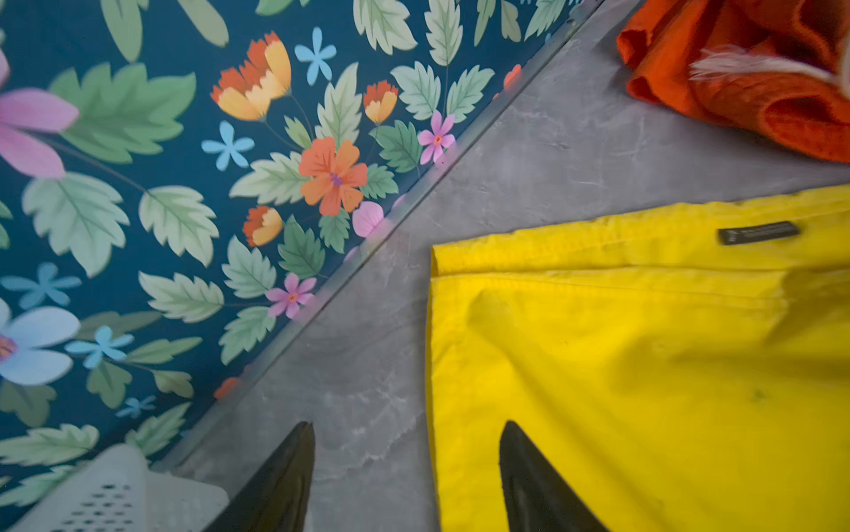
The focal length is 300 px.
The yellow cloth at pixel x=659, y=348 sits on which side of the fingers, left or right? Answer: right
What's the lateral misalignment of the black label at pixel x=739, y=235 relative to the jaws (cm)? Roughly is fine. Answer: right by 25
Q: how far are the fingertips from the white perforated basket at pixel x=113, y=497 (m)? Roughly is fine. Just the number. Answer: 0.31
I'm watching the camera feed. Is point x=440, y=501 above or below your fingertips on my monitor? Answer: below
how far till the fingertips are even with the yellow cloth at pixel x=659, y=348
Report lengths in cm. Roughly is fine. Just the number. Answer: 10
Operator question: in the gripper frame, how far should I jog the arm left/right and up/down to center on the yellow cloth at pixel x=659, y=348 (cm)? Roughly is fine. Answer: right by 18 / down by 5
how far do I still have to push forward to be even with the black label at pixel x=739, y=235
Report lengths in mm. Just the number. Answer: 142
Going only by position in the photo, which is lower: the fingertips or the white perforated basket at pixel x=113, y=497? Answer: the white perforated basket at pixel x=113, y=497
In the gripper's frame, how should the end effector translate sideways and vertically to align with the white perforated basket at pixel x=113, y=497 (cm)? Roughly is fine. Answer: left by 24 / down by 18
